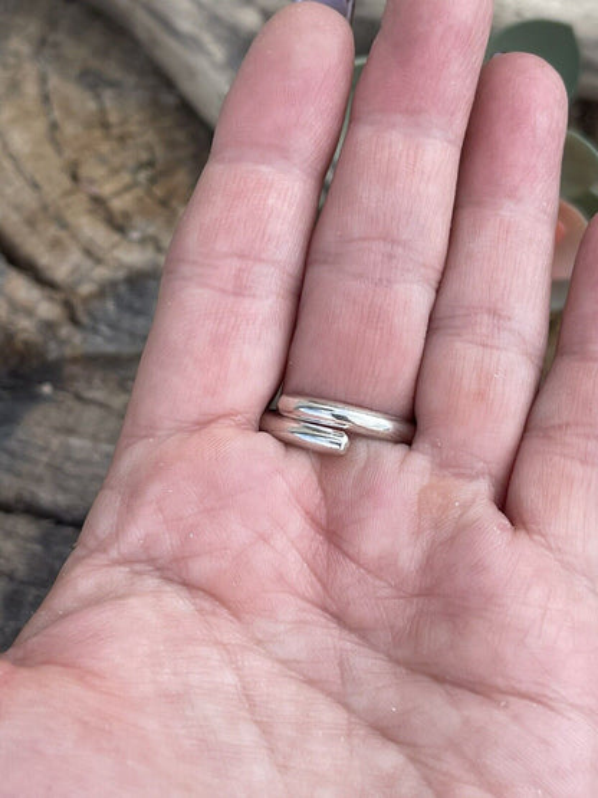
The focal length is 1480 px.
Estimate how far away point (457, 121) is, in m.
0.210
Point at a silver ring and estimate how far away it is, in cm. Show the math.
Position in the image: (331, 424)
Opposite edges: (262, 419), (414, 430)
Apparent size = sqrt((414 - 262)^2 + (430 - 419)^2) = 152 px
True size: about 2.1 cm
Depth = focal length * true size / apparent size = 1480 * 2.1 / 152 = 20.4 cm
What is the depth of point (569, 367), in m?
0.202
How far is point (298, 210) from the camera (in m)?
0.213
